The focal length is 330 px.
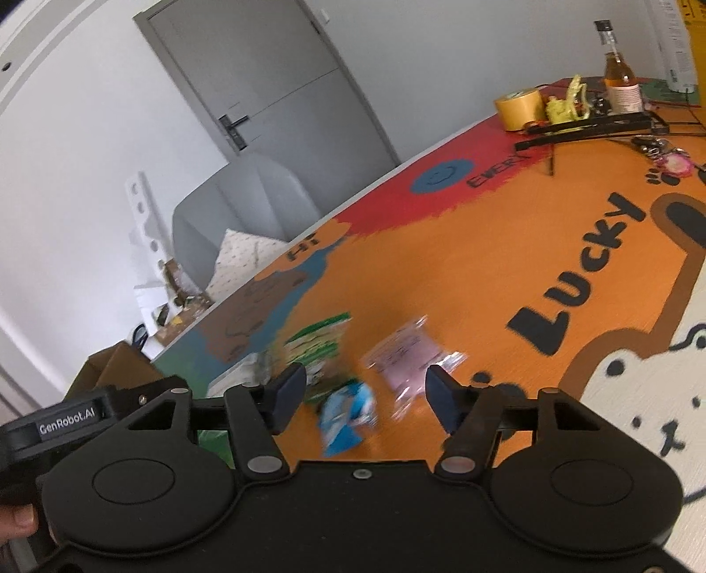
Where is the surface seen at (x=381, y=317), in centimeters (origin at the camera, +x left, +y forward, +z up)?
(-1.6, 26.7, -2.1)

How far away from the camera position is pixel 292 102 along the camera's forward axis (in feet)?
5.240

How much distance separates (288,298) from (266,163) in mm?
720

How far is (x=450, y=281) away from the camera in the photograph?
256 mm

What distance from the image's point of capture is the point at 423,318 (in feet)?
0.788

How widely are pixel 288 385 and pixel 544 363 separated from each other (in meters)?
0.138

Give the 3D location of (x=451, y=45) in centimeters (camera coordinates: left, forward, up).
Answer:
(-30.1, 85.9, 83.1)

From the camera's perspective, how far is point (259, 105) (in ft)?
5.075

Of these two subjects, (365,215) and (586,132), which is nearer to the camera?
(586,132)

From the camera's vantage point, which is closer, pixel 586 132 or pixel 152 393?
pixel 152 393

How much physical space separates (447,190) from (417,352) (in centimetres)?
25.2

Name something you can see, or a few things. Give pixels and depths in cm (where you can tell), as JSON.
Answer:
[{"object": "keyring", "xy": [671, 161]}, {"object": "pink packet", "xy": [411, 357], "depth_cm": 18.8}, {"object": "blurred blue packet", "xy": [349, 419], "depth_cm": 16.5}]

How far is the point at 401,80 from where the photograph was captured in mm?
1282

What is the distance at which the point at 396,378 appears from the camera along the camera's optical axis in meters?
0.185

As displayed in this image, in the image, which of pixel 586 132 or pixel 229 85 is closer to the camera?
pixel 586 132

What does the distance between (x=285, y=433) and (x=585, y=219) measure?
0.288 metres

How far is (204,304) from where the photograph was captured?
157.8cm

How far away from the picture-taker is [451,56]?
906 millimetres
